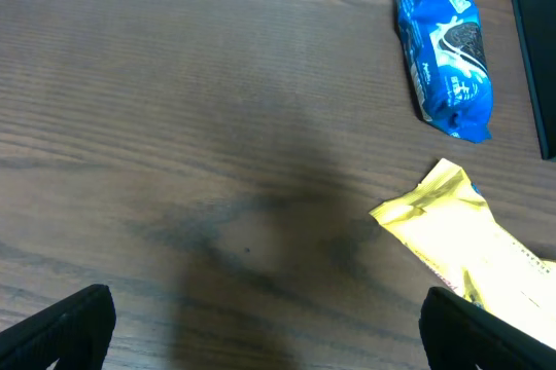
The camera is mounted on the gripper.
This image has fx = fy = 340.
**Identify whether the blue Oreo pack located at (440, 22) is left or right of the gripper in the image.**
Right, as far as I can tell.

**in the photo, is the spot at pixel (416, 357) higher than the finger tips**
Nope.

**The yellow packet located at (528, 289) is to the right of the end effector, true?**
Yep.

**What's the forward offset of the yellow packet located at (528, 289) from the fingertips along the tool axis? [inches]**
2.2 inches from the fingertips.

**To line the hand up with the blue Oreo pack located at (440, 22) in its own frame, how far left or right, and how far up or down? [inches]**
Go 4.9 inches to the right and 2.9 inches up.

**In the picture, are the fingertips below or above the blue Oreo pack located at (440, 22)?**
The fingertips appear below the blue Oreo pack located at (440, 22) in the picture.

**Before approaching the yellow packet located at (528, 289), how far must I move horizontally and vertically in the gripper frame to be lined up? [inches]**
The alignment correction needed for the yellow packet located at (528, 289) in the tool frame is 5.3 inches to the right and 1.9 inches down.

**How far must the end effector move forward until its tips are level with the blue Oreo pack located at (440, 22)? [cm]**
Approx. 19.2 centimetres.

